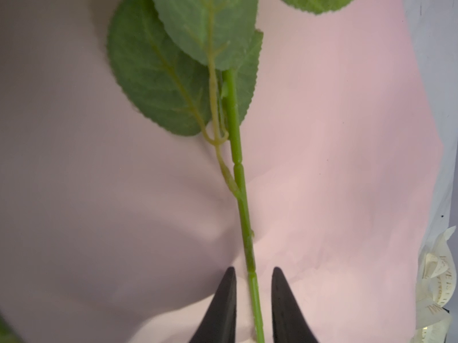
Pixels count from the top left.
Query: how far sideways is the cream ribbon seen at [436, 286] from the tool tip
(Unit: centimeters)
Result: Right: 27.6 centimetres
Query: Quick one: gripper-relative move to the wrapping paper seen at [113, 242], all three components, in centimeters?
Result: Left: 5.2 centimetres, up: 3.4 centimetres, back: 0.9 centimetres
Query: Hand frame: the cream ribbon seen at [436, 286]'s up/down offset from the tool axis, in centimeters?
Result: Down: 19.5 centimetres
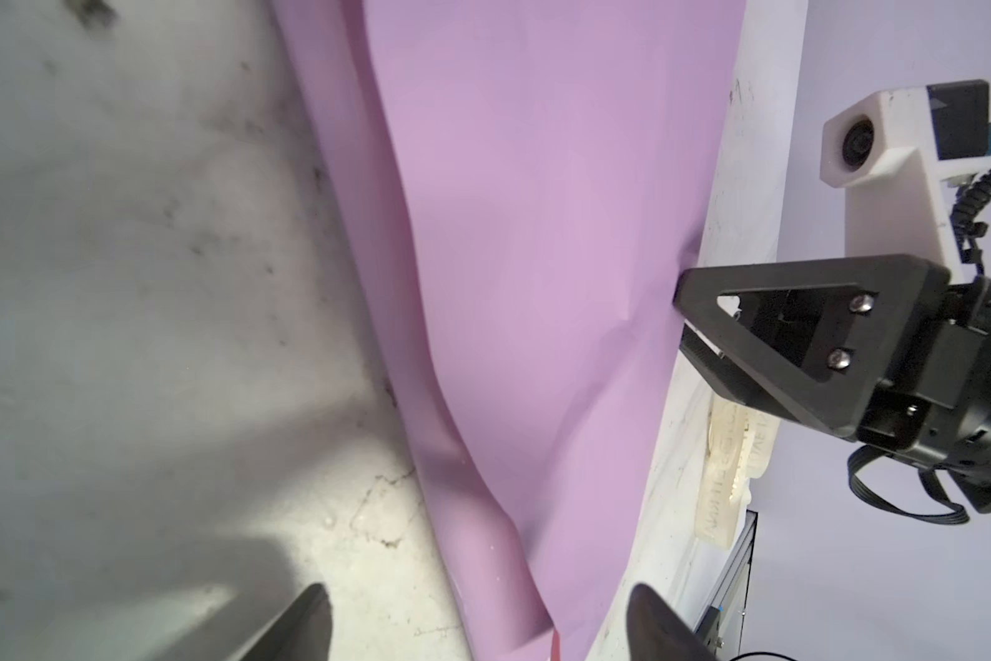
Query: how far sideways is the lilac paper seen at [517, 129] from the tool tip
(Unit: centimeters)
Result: Right: 0.8 centimetres
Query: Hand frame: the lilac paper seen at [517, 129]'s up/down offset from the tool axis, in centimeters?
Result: Up: 9.0 centimetres
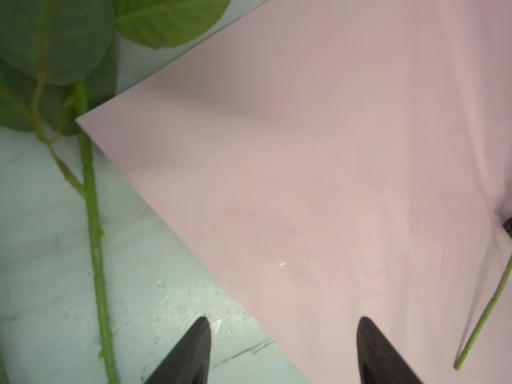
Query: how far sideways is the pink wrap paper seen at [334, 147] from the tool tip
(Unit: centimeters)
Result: Right: 3.7 centimetres
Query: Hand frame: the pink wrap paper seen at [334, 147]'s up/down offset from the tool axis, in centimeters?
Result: Up: 2.9 centimetres
